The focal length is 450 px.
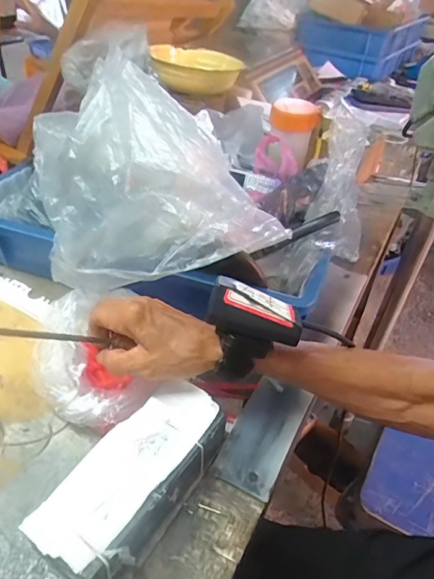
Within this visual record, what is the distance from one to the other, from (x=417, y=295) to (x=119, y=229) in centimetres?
142.0

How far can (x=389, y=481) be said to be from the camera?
2.987 ft

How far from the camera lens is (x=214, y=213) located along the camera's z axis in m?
0.393

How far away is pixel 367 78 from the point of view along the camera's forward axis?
4.269 ft

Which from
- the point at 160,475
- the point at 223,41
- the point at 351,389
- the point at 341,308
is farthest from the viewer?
the point at 223,41

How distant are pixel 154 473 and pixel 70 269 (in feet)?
0.708

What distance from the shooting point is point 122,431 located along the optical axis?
1.107 ft

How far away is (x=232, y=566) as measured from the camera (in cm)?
31.4

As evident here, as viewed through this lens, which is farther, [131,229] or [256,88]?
[256,88]

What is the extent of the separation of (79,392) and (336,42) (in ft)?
4.173

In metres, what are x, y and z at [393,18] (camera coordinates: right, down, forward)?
(0.495, -0.759, 1.288)

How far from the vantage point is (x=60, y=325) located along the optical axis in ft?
1.350

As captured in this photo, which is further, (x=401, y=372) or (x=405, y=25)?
(x=405, y=25)

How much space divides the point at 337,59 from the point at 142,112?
1.132 metres

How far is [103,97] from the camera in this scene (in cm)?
38.9

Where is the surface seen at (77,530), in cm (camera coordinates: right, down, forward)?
(-8.9, 15.4, 28.2)

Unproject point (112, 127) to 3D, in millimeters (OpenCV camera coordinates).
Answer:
(-89, -138, 387)

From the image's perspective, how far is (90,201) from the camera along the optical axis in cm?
41.5

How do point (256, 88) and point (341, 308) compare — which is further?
point (256, 88)

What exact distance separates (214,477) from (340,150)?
16.18 inches

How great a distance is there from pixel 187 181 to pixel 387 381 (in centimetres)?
22.9

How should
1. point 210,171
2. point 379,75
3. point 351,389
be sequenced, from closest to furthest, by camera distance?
point 351,389 < point 210,171 < point 379,75

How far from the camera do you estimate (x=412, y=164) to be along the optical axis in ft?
2.985
